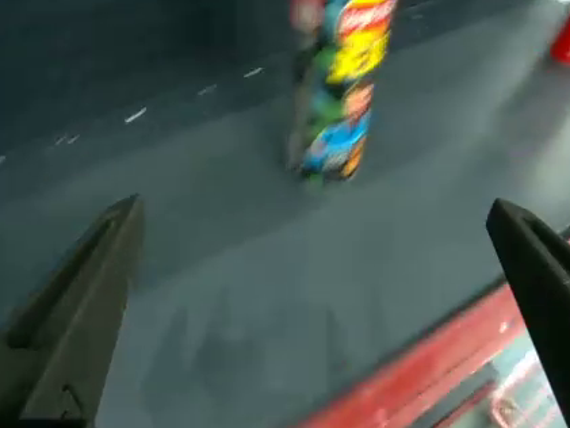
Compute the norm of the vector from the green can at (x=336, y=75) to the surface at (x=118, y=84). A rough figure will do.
About 8 in, straight-line.
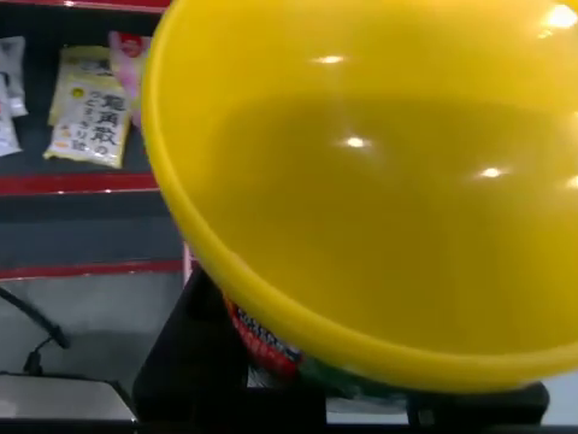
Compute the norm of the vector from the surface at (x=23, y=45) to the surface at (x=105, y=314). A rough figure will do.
About 27 in, straight-line.
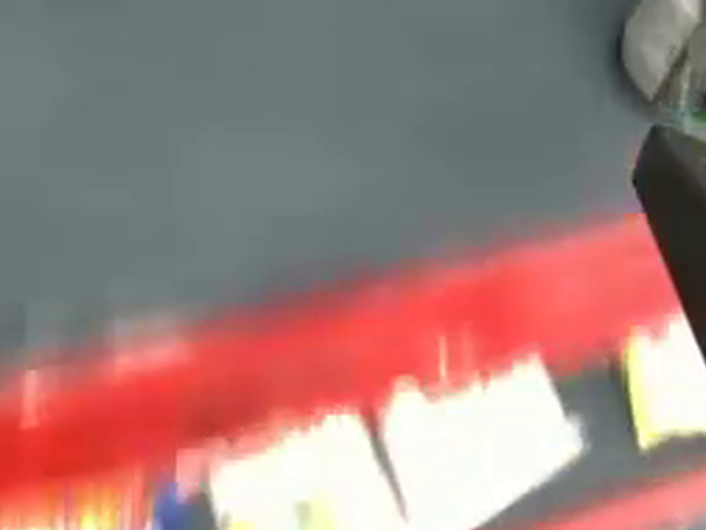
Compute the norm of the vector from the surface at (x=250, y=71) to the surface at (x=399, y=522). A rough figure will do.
About 16 in, straight-line.
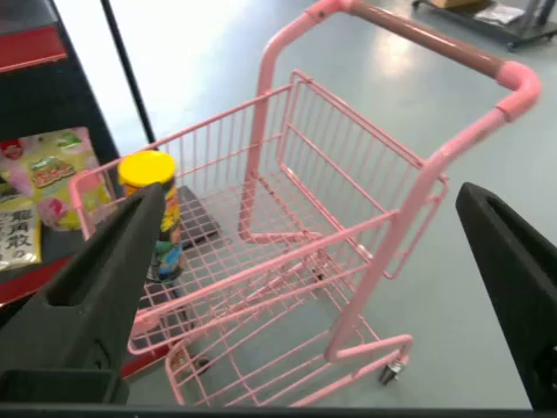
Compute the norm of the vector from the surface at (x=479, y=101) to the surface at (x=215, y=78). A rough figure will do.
About 62 in, straight-line.
